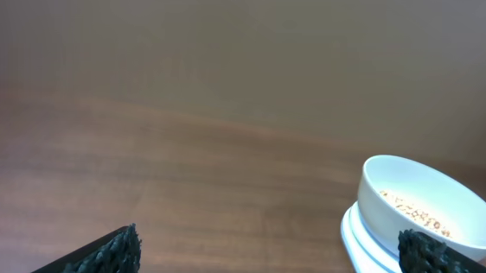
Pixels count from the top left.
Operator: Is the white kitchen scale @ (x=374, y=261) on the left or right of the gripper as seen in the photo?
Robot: Right.
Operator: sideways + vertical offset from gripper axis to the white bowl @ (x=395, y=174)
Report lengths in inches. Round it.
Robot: Right 7 in, down 6 in.
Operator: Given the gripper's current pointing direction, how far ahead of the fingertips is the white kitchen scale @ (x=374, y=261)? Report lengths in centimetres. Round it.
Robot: 16 cm.
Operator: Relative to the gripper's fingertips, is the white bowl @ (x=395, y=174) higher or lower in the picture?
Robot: Higher.
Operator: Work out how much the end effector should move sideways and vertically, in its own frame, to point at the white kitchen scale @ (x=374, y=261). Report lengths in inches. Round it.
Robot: Right 4 in, down 8 in.
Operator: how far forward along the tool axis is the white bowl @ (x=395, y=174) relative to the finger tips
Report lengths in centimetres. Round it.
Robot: 28 cm.
